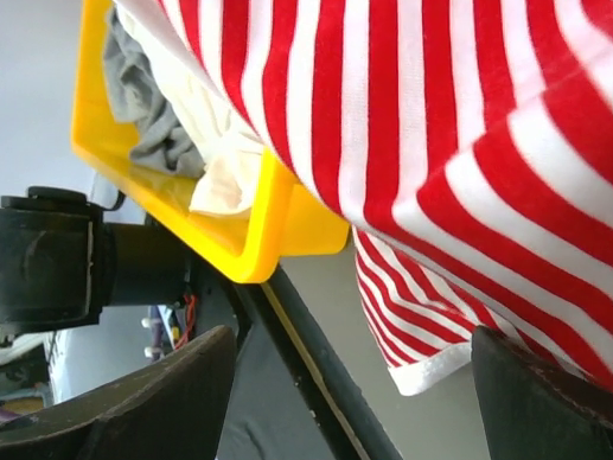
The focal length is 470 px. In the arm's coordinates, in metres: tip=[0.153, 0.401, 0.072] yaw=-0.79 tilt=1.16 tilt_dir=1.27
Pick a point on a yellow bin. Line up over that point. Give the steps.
Yellow bin: pixel (287, 222)
Going straight down, the gripper lands at: (406, 333)
Error right in the image ≈ -0.057 m
Error up in the image ≈ 0.046 m
Image right, in the arm's axes = (cos(yaw), sin(yaw)) = (cos(-0.79), sin(-0.79)) = (0.704, -0.710)
Image up, in the arm's axes = (-sin(yaw), cos(yaw)) = (0.710, 0.704)
Move = error right × image right + error up × image up = -0.057 × (0.704, -0.710) + 0.046 × (0.710, 0.704) = (-0.007, 0.073) m
Goal = tip + move = (0.153, 0.401) + (-0.007, 0.073) = (0.146, 0.474) m
Distance to move = √((-0.007)² + 0.073²) = 0.073 m
Already lined up (within 0.02 m)? 0.073 ≥ 0.02, so no
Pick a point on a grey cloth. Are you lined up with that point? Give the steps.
Grey cloth: pixel (166, 149)
Going straight down, the gripper lands at: (406, 333)
Error right in the image ≈ -0.265 m
Error up in the image ≈ 0.135 m
Image right, in the arm's axes = (cos(yaw), sin(yaw)) = (cos(-0.79), sin(-0.79)) = (0.704, -0.710)
Image up, in the arm's axes = (-sin(yaw), cos(yaw)) = (0.710, 0.704)
Move = error right × image right + error up × image up = -0.265 × (0.704, -0.710) + 0.135 × (0.710, 0.704) = (-0.091, 0.283) m
Goal = tip + move = (0.153, 0.401) + (-0.091, 0.283) = (0.062, 0.684) m
Distance to move = √((-0.091)² + 0.283²) = 0.297 m
Lined up (within 0.02 m)? 0.297 ≥ 0.02, so no
